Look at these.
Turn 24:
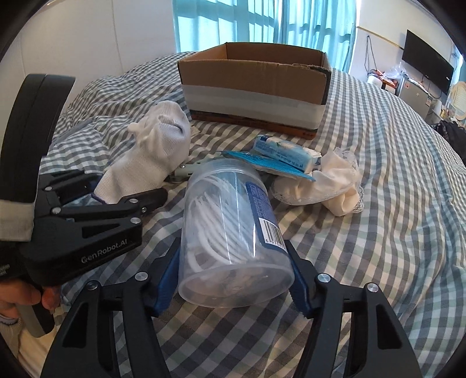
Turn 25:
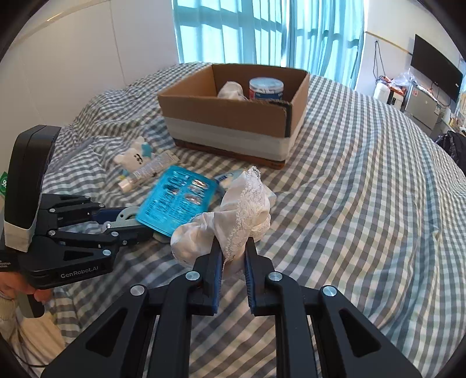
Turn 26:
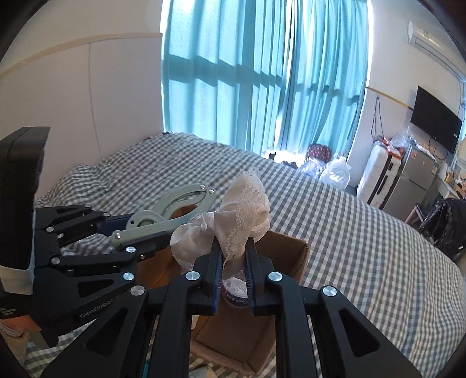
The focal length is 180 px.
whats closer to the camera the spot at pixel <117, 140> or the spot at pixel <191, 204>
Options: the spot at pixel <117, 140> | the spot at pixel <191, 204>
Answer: the spot at pixel <191, 204>
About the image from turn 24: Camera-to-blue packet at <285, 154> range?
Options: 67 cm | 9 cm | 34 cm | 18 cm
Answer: 18 cm
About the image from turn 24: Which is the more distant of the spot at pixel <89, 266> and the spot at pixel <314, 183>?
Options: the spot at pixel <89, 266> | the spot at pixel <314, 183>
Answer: the spot at pixel <314, 183>
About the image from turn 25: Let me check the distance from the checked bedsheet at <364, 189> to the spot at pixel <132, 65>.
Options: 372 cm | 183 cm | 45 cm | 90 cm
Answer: 90 cm
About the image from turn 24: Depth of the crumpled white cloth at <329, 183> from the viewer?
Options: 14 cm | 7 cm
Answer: 14 cm
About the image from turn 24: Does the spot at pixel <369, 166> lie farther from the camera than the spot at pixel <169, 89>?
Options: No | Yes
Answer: No
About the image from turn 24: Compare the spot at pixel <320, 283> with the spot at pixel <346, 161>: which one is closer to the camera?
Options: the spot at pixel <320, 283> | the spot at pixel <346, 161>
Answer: the spot at pixel <320, 283>
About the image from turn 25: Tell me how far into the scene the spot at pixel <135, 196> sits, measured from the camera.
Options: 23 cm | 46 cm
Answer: 23 cm
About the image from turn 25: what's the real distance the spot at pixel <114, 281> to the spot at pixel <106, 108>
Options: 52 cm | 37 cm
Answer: 52 cm
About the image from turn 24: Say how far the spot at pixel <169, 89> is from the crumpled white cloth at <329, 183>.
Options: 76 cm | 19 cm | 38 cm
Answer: 38 cm
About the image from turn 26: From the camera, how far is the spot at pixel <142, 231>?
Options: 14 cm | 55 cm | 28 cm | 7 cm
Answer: 14 cm
